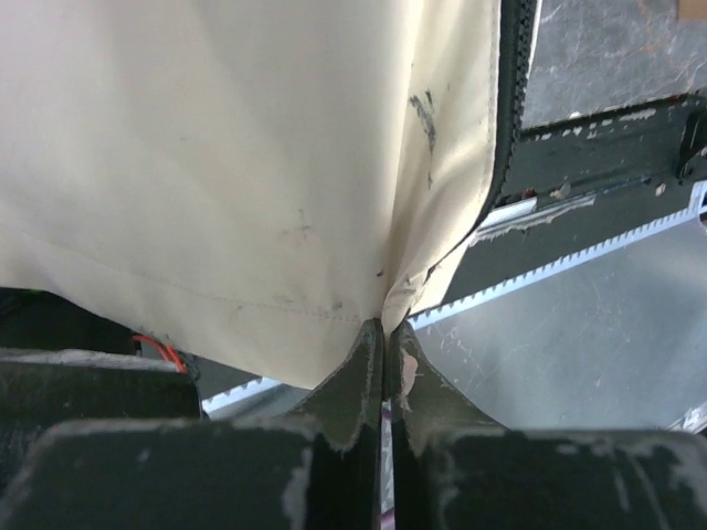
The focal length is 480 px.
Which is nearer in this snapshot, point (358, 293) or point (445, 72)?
point (445, 72)

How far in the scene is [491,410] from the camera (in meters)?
0.46

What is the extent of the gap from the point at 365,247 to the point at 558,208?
0.29 meters

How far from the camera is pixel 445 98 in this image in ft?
0.41

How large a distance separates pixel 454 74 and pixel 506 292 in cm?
29.9

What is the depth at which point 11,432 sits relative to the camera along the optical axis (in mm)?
129

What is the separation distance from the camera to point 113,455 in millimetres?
33

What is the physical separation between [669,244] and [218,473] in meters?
0.57

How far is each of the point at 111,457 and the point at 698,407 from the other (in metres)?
0.94

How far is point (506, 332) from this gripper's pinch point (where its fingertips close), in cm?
29.9

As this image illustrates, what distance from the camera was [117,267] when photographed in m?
0.24

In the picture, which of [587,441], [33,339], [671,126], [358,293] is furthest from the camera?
[671,126]

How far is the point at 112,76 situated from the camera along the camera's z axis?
6.61 inches

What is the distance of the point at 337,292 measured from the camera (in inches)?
6.03

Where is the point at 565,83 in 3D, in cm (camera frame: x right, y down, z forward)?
(15.3, -13.2, 33.2)

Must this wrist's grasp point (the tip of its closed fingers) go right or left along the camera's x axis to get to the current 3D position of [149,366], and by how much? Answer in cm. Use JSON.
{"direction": "left", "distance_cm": 8.0}

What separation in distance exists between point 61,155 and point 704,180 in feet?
1.77

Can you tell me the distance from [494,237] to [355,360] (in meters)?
0.28

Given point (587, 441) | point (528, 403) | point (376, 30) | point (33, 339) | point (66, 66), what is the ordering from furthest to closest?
point (528, 403) > point (33, 339) > point (66, 66) > point (376, 30) > point (587, 441)

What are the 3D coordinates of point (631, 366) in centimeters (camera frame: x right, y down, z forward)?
(34.2, 12.5, 55.7)

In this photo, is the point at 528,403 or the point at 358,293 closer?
the point at 358,293

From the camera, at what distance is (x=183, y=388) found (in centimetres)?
16.1

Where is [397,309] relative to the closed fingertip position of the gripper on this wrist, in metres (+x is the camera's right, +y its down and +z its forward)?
(0.001, -0.007, -0.017)

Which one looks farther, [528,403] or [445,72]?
[528,403]

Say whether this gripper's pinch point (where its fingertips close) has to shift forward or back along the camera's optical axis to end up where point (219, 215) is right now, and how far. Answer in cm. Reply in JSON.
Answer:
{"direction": "forward", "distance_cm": 3.6}

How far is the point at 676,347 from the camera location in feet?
1.96

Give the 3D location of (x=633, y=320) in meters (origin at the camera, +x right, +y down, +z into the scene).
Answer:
(0.317, 0.063, 0.513)
